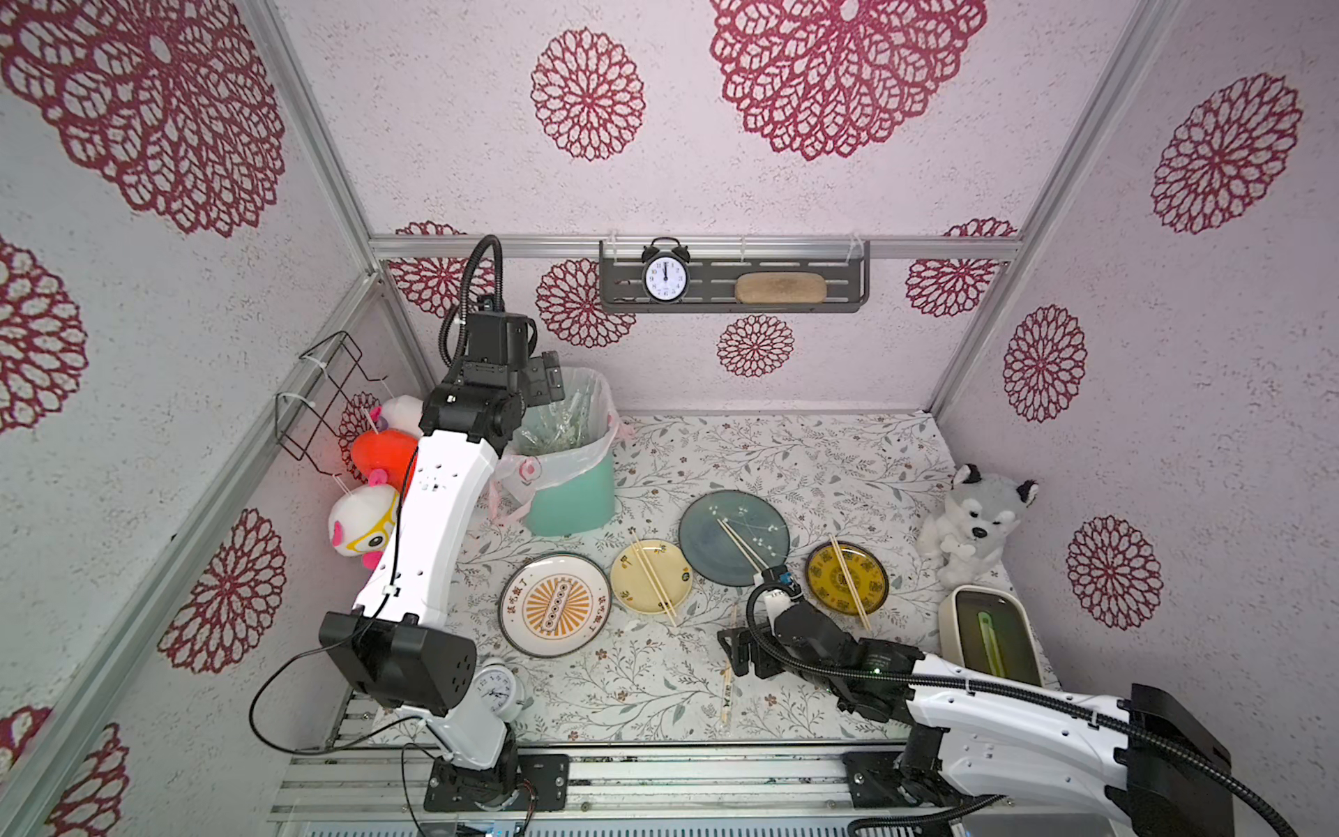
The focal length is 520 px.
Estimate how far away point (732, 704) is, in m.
0.825
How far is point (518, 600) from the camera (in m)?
0.935
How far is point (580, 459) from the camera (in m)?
0.825
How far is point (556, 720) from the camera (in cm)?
81.6
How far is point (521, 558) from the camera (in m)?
1.002
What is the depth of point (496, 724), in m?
0.649
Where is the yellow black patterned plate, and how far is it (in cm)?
(826, 579), 96.3 cm
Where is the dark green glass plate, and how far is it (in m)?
(708, 549), 0.995 m
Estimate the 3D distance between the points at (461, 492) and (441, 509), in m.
0.023
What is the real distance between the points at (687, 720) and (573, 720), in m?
0.179
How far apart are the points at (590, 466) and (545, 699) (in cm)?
38.2
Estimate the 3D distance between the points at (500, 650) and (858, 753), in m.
0.597
